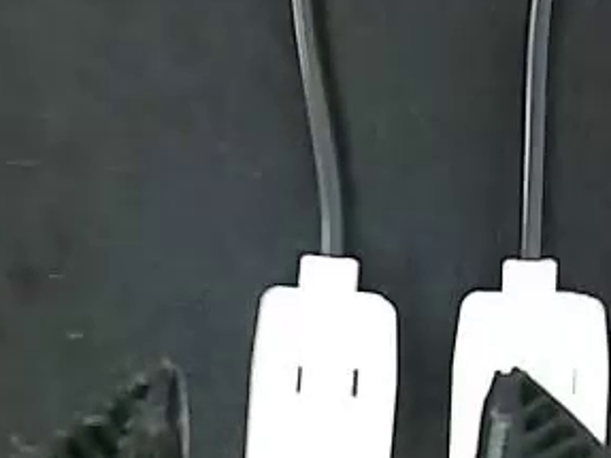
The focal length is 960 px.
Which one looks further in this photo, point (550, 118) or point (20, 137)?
point (550, 118)

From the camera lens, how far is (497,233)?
22.5 centimetres

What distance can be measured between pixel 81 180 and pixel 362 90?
0.216 ft

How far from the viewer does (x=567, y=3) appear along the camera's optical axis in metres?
0.225

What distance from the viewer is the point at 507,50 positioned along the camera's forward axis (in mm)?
224

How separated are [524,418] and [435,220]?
10.7 centimetres

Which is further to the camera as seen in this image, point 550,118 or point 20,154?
point 550,118

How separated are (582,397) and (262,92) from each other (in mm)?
97

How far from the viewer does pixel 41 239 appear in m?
0.207

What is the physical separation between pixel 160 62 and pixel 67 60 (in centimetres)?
2.0

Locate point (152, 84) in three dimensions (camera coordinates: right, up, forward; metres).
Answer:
(-0.033, 0.031, 0.208)

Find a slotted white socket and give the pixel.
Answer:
[324,371]

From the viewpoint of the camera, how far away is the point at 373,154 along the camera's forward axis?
221 mm

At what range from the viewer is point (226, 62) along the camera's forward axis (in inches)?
8.29

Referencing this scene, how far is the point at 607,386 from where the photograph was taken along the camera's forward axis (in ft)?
0.720

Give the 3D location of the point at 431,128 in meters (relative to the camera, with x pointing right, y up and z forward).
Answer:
(0.029, 0.023, 0.222)

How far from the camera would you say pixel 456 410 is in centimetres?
22.1
